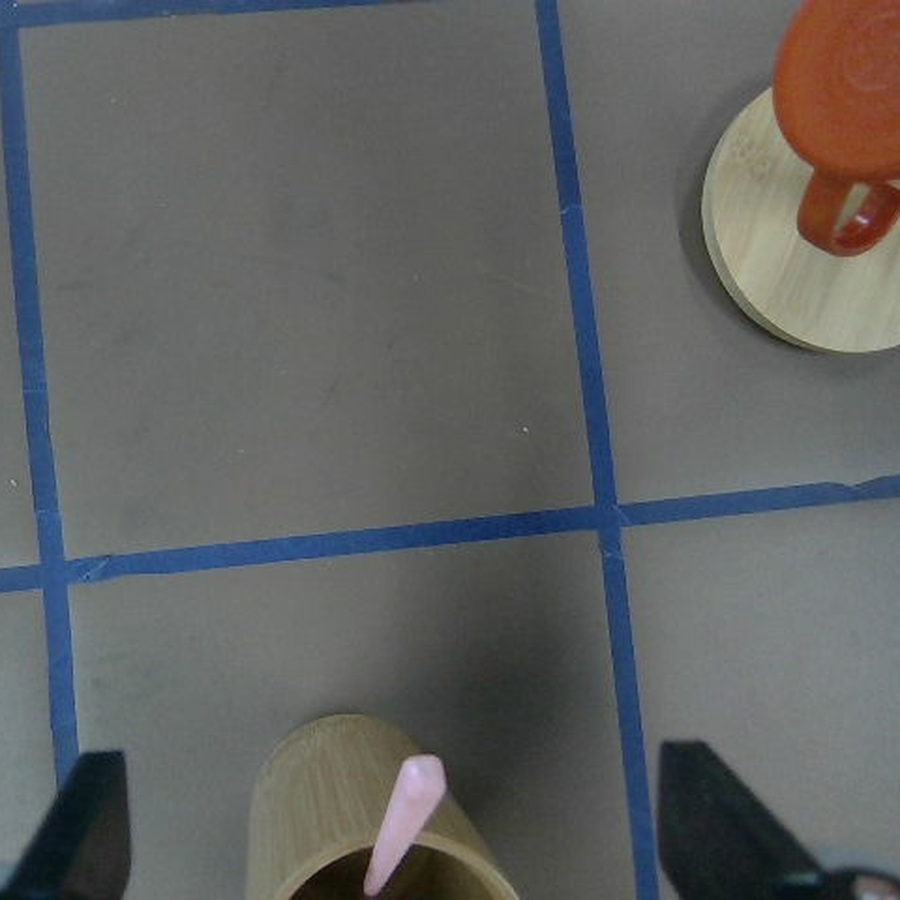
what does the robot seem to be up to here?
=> it seems to be handling things on a taped-off table, maybe the pink stick and the container near the gripper.
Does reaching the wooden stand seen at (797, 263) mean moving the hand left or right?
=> right
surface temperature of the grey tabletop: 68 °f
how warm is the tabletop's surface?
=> the tabletop's surface is at 68 °f.
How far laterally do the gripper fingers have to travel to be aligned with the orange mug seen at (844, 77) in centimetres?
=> right: 13.6 centimeters
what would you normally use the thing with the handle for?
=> drinking hot drinks
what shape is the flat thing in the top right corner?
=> round, like a disc
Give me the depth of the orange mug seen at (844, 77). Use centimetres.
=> 24.6 centimeters
